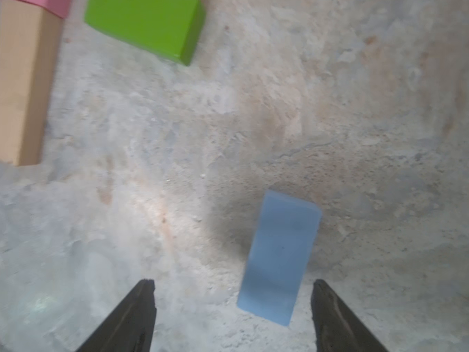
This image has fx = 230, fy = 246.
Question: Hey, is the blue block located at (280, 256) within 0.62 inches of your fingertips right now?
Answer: No

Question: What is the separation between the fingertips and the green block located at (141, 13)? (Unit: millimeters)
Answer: Looks like 134 millimeters.

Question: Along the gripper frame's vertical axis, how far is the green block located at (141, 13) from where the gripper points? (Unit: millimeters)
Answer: It's 96 millimeters up.

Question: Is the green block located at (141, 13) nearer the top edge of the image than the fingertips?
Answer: Yes.

